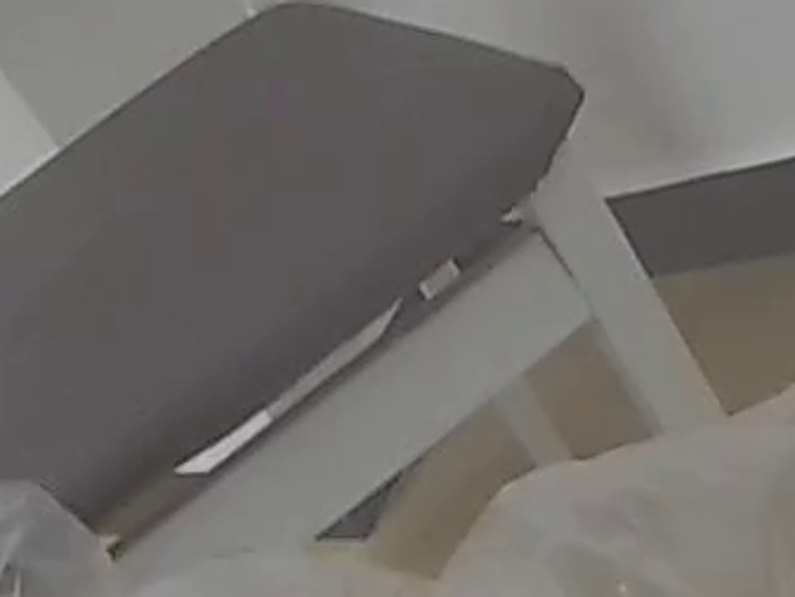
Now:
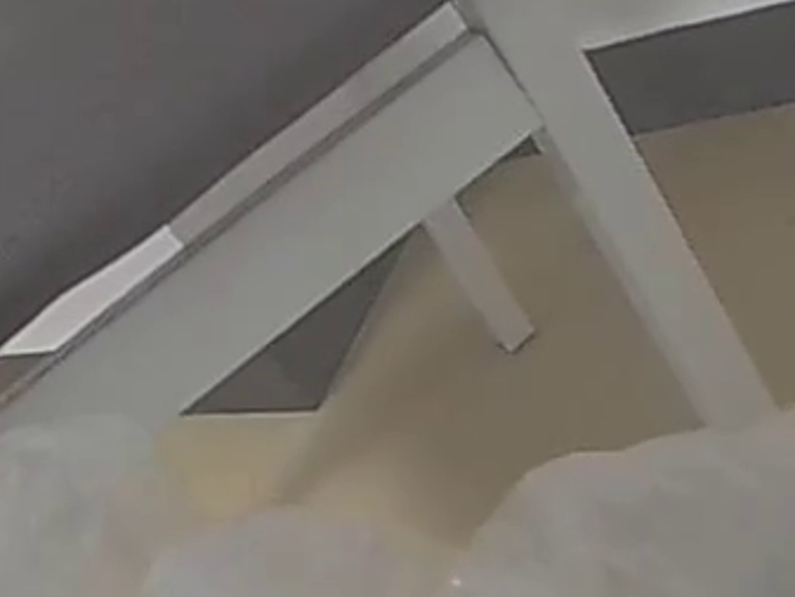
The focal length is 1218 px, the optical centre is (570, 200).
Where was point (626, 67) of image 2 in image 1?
[655, 214]
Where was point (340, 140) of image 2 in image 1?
[407, 328]
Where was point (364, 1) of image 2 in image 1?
[432, 209]
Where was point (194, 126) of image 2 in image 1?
[278, 323]
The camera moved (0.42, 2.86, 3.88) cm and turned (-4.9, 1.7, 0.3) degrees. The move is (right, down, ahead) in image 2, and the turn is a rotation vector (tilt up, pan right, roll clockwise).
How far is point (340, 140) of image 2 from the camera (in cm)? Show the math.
Match in image 1: (407, 328)
Lens distortion: small
Without the rotation = (407, 328) rotated by (4.9, -1.7, -0.3) degrees = (371, 225)
Parallax in y = 225 - 140 = 85 px
Pixels from centre = 225 - 200 = 25 px
Depth = (focal length * move down - pixels from centre * move ahead) / parallax = (1218 * 2.86 - 25 * 3.88) / 85 = (3483.48 - 97) / 85 = 3386.48 / 85 = 39.8 cm
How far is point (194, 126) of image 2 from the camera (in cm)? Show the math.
Match in image 1: (278, 323)
Lens distortion: too large to triangulate
Estimated depth ≈ 34.4 cm
